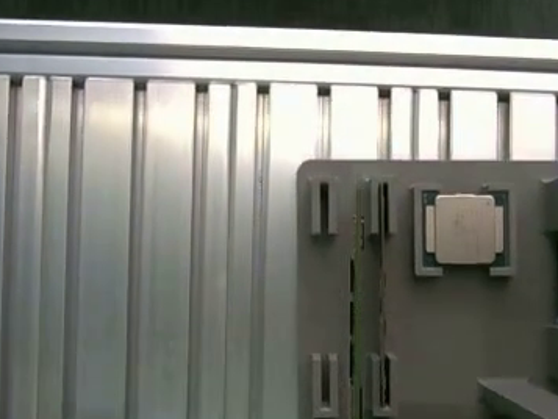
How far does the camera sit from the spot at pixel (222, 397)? around 38.8 centimeters
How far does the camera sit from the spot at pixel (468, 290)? around 38.4 centimeters
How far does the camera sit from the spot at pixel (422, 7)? around 129.6 centimeters
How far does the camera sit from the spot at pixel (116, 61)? around 41.7 centimeters
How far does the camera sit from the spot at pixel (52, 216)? around 40.6 centimeters
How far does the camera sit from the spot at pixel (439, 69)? around 41.2 centimeters
